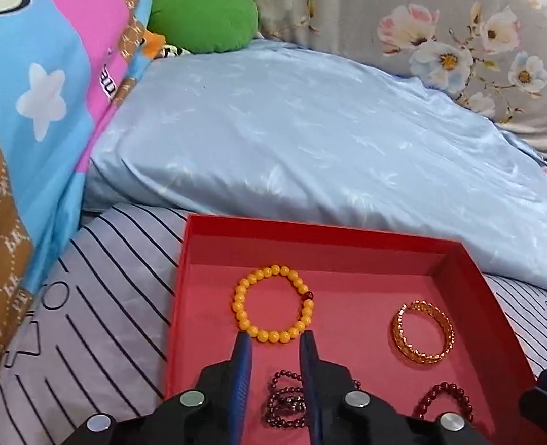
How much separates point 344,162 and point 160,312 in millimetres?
243

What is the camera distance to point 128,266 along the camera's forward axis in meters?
0.216

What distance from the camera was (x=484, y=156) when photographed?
1.884ft

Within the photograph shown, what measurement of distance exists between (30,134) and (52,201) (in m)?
0.061

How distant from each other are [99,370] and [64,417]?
3.9cm

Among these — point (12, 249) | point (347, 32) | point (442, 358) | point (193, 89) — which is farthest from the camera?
point (347, 32)

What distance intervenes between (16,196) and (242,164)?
194mm

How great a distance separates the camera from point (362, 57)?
0.864 meters

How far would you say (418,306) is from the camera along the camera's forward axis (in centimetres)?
23.4

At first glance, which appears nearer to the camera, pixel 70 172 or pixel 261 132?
pixel 70 172

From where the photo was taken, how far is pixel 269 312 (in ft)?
0.682

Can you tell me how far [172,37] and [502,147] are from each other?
0.930m

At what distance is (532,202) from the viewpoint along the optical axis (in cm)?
45.8

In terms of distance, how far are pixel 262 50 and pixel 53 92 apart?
2.188 ft

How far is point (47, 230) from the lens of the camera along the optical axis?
0.694ft

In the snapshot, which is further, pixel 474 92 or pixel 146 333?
pixel 474 92

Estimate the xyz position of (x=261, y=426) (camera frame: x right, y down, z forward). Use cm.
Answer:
(-0.7, 11.2, 14.6)

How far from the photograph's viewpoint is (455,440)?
0.050 metres

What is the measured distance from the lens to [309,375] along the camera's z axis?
0.088 metres

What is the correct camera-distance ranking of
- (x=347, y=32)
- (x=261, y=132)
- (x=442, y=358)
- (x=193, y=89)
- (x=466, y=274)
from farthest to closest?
(x=347, y=32)
(x=193, y=89)
(x=261, y=132)
(x=466, y=274)
(x=442, y=358)

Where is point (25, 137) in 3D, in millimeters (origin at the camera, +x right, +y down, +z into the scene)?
(-174, -67, 164)

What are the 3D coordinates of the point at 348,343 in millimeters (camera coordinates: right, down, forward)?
(52, 83, 200)

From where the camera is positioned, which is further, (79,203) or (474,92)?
(474,92)
